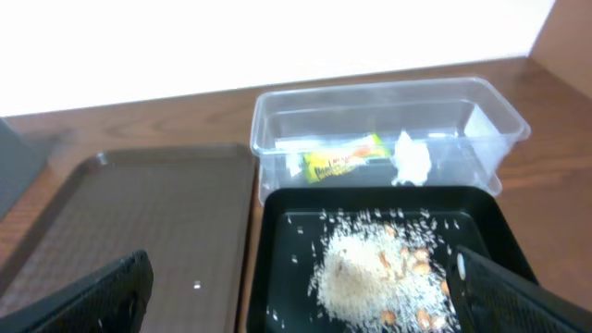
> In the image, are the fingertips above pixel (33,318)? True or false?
true
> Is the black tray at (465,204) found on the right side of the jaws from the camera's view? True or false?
true
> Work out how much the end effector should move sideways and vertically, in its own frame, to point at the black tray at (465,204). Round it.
right: 21 centimeters and down: 13 centimeters
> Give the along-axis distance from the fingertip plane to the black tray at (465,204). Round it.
25 centimeters
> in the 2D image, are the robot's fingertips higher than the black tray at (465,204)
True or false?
false
